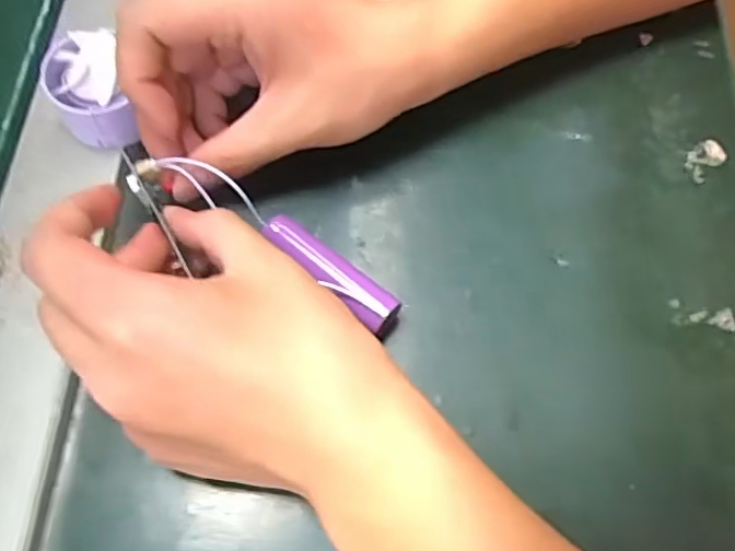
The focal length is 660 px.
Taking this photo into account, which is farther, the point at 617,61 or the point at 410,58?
the point at 617,61

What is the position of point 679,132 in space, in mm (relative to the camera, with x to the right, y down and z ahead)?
(153, -70, 321)

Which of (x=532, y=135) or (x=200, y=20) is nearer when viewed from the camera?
(x=200, y=20)

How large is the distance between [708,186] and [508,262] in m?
0.108

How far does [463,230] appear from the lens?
0.974 ft

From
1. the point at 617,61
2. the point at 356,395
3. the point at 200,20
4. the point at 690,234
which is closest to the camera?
the point at 356,395

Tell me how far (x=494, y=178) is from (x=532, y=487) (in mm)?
139

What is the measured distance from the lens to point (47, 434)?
0.250 meters

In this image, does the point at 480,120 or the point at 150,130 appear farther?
the point at 480,120

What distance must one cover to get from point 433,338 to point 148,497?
0.128 meters

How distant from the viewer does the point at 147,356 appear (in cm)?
19.3

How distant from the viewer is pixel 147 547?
0.238 m

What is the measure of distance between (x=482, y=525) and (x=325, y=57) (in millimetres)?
182

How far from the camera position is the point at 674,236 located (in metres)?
0.300

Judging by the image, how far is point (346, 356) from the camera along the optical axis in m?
0.211

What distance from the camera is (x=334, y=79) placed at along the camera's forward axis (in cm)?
26.5

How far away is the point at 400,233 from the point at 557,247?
7.1 centimetres

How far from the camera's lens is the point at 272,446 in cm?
20.7

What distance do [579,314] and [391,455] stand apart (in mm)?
124

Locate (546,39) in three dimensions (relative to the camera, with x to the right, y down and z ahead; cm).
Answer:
(8.5, -11.2, 31.2)

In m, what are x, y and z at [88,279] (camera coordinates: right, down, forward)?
(-0.083, 0.001, 0.196)

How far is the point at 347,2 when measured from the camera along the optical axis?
268 mm

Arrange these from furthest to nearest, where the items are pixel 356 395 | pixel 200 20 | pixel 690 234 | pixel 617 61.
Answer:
pixel 617 61, pixel 690 234, pixel 200 20, pixel 356 395
